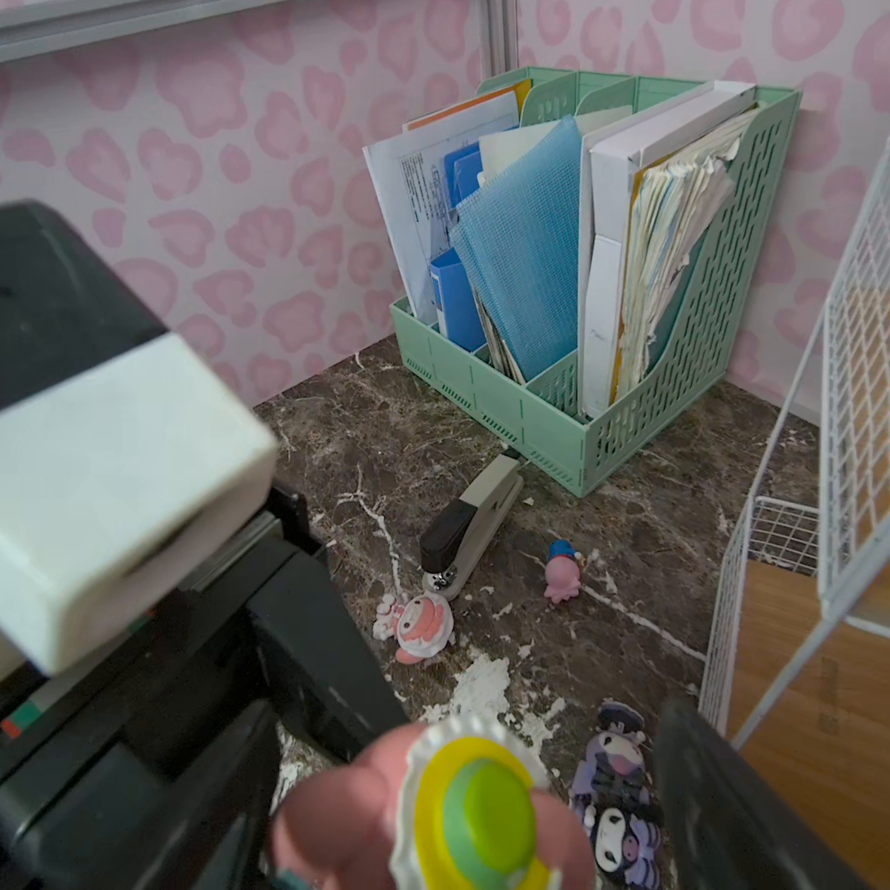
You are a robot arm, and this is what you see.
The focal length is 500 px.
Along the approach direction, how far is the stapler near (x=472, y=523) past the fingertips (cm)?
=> 30.9 centimeters
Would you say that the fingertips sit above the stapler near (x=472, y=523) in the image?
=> no
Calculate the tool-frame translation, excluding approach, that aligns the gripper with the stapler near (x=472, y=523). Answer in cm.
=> right: 0.3 centimeters, then down: 17.0 centimeters
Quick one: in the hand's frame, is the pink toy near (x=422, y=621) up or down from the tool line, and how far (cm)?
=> down: 20.5 centimeters
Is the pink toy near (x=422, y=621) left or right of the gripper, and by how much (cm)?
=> left: 3.7 centimeters
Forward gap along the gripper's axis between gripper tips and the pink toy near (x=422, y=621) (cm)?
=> 23.4 centimeters
